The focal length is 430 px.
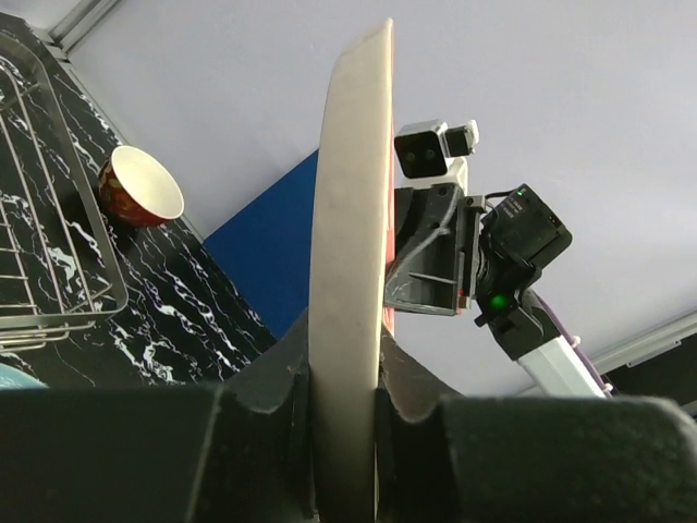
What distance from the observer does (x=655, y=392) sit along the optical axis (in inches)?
36.59

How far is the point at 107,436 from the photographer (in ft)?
0.103

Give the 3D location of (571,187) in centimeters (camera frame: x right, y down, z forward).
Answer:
(38.4, -13.5, 73.1)

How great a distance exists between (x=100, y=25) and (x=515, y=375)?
0.997m

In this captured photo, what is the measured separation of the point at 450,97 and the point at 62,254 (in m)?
0.601

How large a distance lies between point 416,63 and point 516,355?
495 millimetres

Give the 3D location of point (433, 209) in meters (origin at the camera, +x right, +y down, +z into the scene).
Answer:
(0.063, -0.042, 0.318)

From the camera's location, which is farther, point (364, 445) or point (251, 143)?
point (251, 143)

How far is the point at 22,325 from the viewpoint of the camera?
0.375 m

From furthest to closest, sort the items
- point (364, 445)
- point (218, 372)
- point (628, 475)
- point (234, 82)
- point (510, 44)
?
point (234, 82), point (510, 44), point (218, 372), point (364, 445), point (628, 475)

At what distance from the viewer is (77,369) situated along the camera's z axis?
41.4cm

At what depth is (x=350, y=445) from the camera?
3.37 inches

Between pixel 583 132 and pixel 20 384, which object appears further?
pixel 583 132

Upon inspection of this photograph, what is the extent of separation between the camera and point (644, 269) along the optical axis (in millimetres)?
767

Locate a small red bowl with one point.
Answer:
[139, 187]

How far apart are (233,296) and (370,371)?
0.672m

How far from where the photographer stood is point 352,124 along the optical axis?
0.094 meters

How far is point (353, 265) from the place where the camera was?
0.288 feet
